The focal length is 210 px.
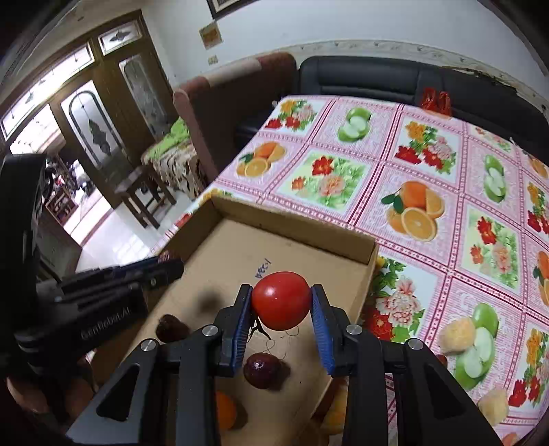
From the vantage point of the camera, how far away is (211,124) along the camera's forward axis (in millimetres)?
1060

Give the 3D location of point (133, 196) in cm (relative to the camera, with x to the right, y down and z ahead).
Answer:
(-117.7, -31.9, 137.6)

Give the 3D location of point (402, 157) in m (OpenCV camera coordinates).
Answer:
(0.173, -0.110, 0.248)

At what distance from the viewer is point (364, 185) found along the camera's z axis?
0.816 feet

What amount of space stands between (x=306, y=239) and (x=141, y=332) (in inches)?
8.64

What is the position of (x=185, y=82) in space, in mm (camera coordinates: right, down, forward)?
(-1307, -2112, 2104)

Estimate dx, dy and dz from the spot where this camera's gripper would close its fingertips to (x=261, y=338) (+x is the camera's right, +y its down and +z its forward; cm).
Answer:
(-1.7, 5.2, 3.7)

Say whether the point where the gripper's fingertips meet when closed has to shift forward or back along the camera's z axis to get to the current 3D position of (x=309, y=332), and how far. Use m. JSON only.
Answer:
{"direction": "forward", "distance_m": 0.034}

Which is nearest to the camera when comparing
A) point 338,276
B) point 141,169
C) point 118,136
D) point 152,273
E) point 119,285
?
point 119,285

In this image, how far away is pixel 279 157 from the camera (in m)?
0.320

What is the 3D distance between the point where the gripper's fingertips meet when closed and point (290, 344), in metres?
0.062

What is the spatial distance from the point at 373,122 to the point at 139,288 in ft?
1.186

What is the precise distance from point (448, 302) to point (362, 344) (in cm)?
15.3

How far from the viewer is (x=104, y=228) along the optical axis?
2.001m

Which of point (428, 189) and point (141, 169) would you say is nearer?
point (428, 189)

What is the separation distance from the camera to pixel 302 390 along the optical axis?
0.436 feet

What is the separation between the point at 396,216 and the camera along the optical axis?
0.213 meters

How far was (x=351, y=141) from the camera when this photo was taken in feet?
0.944

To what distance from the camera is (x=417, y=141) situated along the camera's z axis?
0.244 m

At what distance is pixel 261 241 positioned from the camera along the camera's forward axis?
0.235m

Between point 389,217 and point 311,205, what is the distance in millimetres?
96

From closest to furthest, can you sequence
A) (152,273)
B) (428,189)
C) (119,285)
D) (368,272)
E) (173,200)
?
(119,285) < (152,273) < (368,272) < (428,189) < (173,200)

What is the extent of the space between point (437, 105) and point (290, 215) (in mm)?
1107

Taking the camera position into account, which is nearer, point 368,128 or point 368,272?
point 368,272

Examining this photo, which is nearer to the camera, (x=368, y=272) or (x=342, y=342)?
(x=342, y=342)

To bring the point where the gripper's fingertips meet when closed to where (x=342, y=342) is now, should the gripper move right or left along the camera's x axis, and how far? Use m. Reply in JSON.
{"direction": "right", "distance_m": 0.022}

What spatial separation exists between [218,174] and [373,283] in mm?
1309
